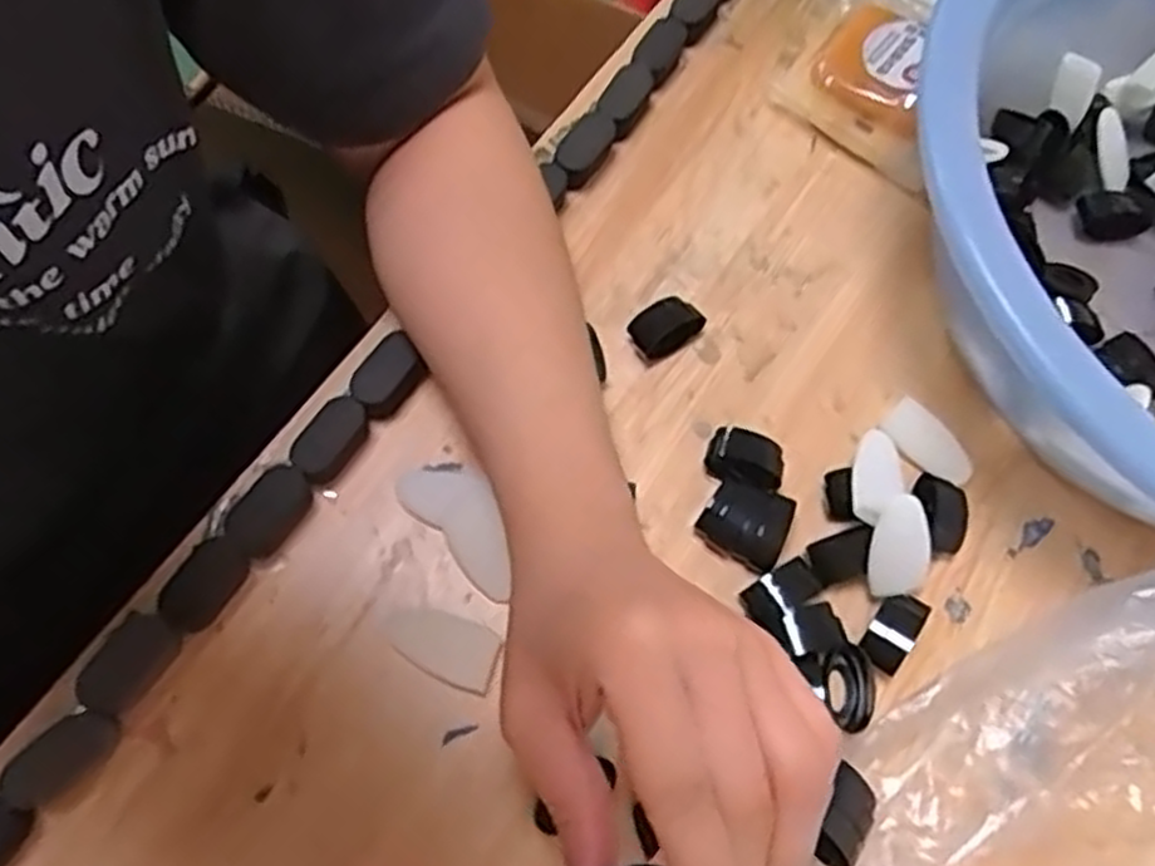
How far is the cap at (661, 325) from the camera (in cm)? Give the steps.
Opposite edges: (635, 347), (694, 306)
Real size ~ 3.3 cm
Size in pixels = sqrt((694 - 635)**2 + (347 - 306)**2) = 72 px
Focal length ~ 880 px
Distance = focal length * real size / size in pixels = 880 * 3.3 / 72 = 40.3 cm
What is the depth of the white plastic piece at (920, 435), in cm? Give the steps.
Opposite edges: (890, 409), (969, 480)
Real size ~ 4.8 cm
Size in pixels = sqrt((969 - 890)**2 + (480 - 409)**2) = 106 px
Distance = focal length * real size / size in pixels = 880 * 4.8 / 106 = 39.8 cm
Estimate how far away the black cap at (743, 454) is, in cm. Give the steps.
Opposite edges: (707, 448), (783, 465)
Real size ~ 3.4 cm
Size in pixels = sqrt((783 - 707)**2 + (465 - 448)**2) = 78 px
Distance = focal length * real size / size in pixels = 880 * 3.4 / 78 = 38.4 cm
